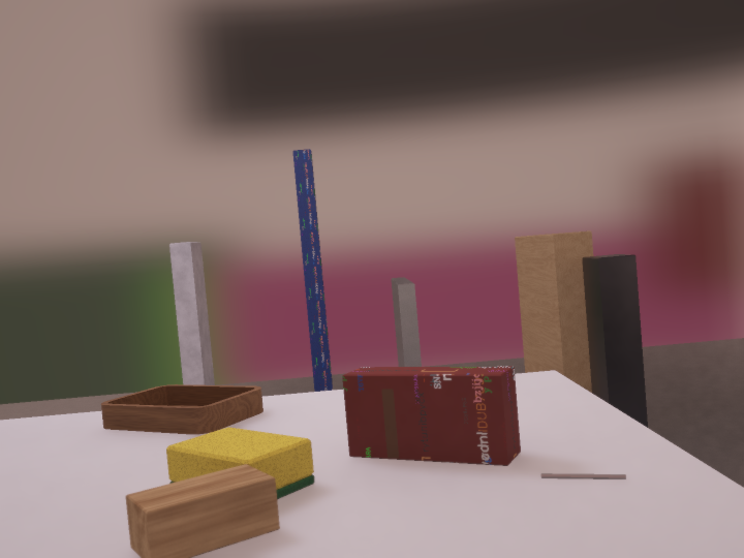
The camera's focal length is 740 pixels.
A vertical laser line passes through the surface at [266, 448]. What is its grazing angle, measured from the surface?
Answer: Roughly 88 degrees.
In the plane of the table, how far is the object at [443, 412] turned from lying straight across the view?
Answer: Roughly 27 degrees.
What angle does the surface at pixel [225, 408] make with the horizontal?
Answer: Roughly 90 degrees.
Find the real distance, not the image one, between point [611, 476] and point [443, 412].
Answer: Roughly 120 mm.
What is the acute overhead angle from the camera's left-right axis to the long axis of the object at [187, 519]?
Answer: Roughly 34 degrees.
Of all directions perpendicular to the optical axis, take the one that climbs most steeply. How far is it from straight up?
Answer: Roughly 2 degrees.
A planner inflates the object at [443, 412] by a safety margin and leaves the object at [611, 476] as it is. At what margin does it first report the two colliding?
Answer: Roughly 32 mm.
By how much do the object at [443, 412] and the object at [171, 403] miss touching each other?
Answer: Roughly 171 mm.
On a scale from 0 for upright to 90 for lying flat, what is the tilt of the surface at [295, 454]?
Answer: Roughly 1 degree.
